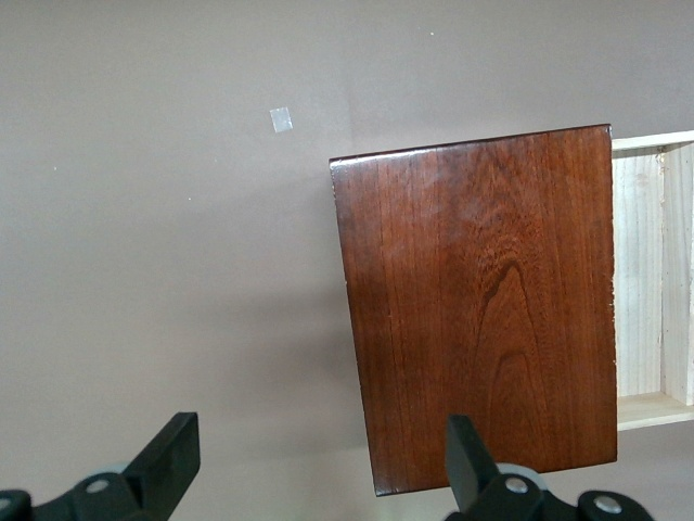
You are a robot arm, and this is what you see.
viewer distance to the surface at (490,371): 0.412 m
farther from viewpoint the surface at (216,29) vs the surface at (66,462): the surface at (66,462)
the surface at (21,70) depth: 0.538 m
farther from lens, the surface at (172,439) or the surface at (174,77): the surface at (174,77)
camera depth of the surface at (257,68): 0.548 m
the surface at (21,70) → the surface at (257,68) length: 0.303 m
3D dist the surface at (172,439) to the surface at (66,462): 0.671 m
